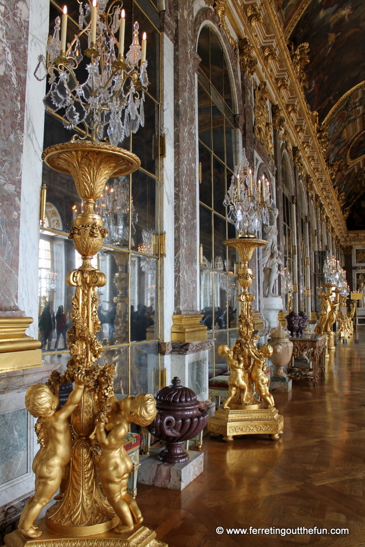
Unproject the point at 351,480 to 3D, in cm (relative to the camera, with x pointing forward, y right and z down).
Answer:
(383, 147, 181)

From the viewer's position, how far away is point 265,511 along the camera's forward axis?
3.21 m

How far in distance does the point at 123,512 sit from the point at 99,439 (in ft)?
1.34

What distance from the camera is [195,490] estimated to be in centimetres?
359

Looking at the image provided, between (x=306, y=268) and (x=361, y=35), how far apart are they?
907 centimetres

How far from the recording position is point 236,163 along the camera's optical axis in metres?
8.77

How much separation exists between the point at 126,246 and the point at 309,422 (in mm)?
3442

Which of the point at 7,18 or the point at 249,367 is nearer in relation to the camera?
the point at 7,18

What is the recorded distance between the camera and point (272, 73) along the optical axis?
38.9 feet

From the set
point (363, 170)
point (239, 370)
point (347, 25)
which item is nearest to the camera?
point (239, 370)

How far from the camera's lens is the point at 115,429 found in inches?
92.5

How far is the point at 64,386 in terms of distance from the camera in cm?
365

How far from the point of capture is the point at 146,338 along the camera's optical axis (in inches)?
195

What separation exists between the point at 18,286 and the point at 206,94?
5.51 meters

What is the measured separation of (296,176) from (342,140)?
1233cm

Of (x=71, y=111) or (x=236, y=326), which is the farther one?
(x=236, y=326)

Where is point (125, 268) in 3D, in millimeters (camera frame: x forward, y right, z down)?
(4676, -612, -50)

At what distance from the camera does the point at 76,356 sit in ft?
7.98

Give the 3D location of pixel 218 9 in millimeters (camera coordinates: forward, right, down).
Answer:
(7516, 609, -4531)

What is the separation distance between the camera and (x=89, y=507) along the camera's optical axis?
2377mm

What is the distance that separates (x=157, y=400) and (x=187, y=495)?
0.83 metres

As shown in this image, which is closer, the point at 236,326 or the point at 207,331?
the point at 207,331

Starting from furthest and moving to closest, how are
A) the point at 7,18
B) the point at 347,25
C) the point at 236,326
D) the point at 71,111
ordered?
1. the point at 347,25
2. the point at 236,326
3. the point at 71,111
4. the point at 7,18
